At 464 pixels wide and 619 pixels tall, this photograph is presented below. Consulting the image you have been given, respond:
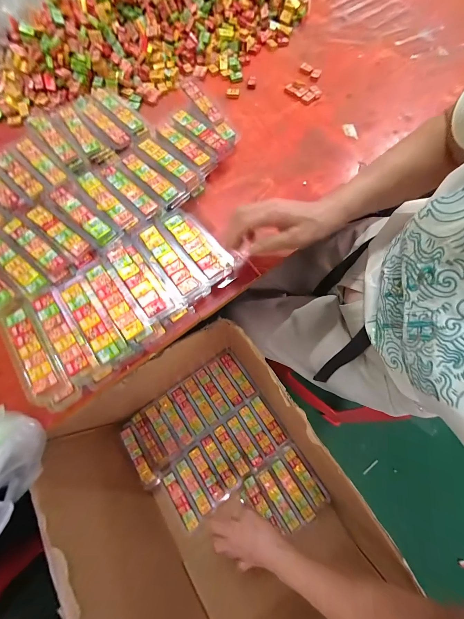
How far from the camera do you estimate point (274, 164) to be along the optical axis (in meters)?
0.452

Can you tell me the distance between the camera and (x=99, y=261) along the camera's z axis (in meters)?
0.365

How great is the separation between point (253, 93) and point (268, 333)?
19.55 inches

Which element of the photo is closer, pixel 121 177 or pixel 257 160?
pixel 121 177

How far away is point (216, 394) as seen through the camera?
0.628 meters

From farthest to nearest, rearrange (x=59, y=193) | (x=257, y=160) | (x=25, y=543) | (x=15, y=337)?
(x=25, y=543), (x=257, y=160), (x=59, y=193), (x=15, y=337)

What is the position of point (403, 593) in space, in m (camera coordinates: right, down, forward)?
(0.192, 0.318, 0.275)

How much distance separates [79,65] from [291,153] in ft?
1.464

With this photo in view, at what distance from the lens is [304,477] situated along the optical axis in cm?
56.5

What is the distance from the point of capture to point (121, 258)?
35.0 centimetres

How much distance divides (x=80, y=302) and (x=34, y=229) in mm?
150

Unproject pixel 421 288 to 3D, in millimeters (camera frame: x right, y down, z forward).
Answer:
(185, -20, 239)

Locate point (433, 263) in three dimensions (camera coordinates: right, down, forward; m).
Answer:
(0.184, -0.042, 0.225)

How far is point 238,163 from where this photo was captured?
0.448 m

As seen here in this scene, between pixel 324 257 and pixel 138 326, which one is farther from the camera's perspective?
pixel 324 257

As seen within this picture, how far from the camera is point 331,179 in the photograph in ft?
1.434

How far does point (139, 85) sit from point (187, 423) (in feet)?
2.499

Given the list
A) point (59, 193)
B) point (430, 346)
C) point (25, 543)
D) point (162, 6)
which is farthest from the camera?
point (25, 543)

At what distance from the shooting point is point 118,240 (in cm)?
36.6

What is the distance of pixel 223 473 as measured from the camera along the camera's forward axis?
581 mm

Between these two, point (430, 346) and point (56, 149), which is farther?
point (56, 149)

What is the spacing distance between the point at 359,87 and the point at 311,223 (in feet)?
1.548

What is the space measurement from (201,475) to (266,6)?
3.554ft
